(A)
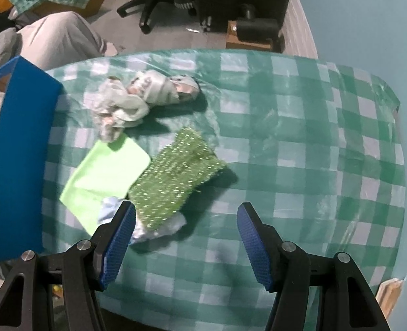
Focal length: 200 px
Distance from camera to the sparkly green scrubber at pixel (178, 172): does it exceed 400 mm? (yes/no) No.
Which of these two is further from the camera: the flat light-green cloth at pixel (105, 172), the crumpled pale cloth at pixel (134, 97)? flat light-green cloth
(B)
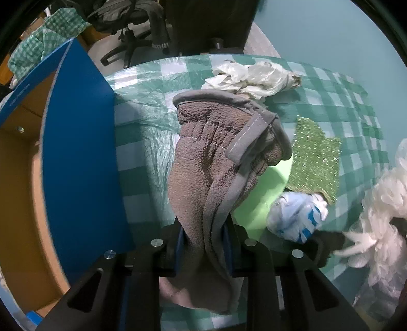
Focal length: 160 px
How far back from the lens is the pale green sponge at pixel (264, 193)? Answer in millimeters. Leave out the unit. 164
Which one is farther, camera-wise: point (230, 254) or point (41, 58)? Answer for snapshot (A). point (41, 58)
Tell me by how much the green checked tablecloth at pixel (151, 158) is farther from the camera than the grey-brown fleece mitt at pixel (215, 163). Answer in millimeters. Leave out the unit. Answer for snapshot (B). 70
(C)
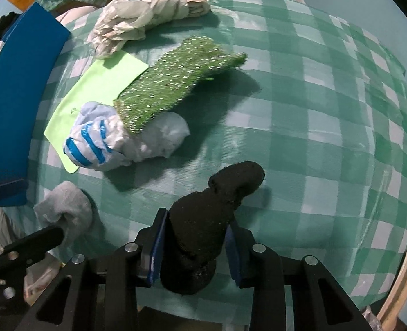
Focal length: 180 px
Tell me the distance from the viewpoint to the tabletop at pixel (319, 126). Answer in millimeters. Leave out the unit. 130
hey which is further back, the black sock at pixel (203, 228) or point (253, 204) point (253, 204)
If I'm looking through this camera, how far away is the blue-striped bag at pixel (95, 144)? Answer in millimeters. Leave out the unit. 105
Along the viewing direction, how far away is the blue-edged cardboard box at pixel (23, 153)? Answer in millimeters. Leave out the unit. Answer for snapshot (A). 212
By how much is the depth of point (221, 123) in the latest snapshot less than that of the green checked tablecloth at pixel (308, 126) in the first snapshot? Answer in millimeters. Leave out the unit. 82
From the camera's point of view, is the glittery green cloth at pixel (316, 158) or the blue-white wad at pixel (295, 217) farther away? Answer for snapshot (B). glittery green cloth
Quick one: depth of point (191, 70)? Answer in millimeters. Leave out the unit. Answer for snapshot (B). 188
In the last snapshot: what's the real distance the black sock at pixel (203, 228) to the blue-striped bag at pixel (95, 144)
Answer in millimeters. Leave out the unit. 88
